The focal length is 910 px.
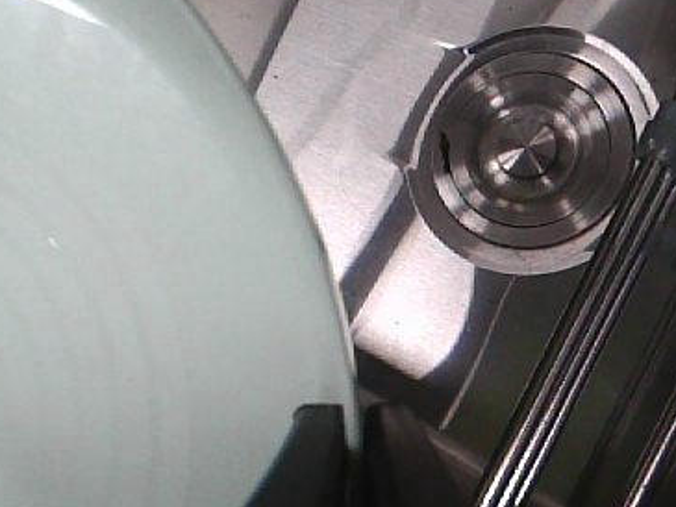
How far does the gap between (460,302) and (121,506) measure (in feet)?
1.207

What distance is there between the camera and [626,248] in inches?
11.82

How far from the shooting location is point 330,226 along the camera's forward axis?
52.9 centimetres

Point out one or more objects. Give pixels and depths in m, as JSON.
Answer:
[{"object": "plate", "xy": [8, 291], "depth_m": 0.147}, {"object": "round steel drain", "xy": [530, 147], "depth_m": 0.496}]

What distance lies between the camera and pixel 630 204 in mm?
296

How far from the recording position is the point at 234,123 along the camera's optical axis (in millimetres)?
133

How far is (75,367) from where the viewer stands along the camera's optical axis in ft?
0.474

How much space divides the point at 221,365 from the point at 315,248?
2.3cm

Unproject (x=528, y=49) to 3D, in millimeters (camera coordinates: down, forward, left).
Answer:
(-115, 507, -107)

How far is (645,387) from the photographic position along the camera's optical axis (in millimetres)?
413

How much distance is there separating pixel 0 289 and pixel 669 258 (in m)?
0.250

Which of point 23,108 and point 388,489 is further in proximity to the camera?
point 23,108

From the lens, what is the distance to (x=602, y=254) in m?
0.299

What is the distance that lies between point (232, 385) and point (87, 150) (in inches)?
1.67

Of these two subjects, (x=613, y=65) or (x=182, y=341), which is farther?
(x=613, y=65)

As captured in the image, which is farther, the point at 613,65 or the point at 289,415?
the point at 613,65

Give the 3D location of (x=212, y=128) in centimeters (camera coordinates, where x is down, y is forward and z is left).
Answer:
(-1.8, 13.5, 1.8)

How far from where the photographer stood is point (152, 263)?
13.9 cm
